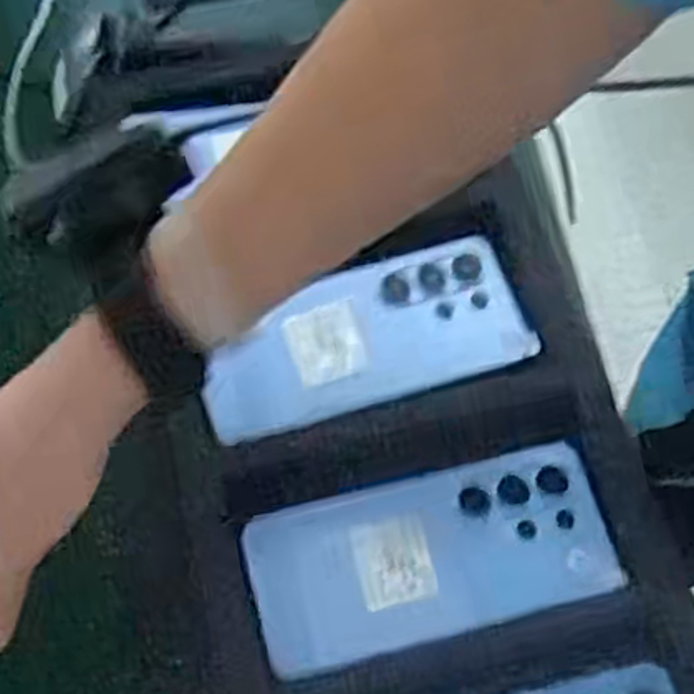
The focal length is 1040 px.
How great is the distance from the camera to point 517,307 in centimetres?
55.8

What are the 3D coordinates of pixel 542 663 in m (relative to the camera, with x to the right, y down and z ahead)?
(0.088, 0.144, 0.465)

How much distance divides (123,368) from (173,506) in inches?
5.01

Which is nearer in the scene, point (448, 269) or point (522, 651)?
point (522, 651)

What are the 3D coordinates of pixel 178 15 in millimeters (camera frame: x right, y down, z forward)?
(-114, -221, 714)

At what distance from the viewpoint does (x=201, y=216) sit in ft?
1.202

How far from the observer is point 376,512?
1.637 ft

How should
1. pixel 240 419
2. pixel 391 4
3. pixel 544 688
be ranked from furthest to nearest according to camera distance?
pixel 240 419 > pixel 544 688 > pixel 391 4

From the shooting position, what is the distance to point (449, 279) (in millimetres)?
555

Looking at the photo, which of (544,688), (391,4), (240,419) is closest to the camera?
(391,4)

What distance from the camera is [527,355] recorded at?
541mm

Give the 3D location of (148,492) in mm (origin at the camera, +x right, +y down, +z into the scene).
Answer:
(-94, 70, 487)

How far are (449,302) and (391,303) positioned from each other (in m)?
0.030

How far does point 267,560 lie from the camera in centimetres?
48.5

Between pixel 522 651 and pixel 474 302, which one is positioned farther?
pixel 474 302

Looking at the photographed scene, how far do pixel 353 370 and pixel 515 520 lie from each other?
111mm

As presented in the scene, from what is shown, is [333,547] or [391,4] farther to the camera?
[333,547]

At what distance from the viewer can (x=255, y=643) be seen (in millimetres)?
468

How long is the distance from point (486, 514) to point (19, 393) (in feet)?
0.752

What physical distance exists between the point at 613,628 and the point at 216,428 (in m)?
0.208

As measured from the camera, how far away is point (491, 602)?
1.570 feet

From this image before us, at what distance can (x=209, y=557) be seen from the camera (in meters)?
0.483
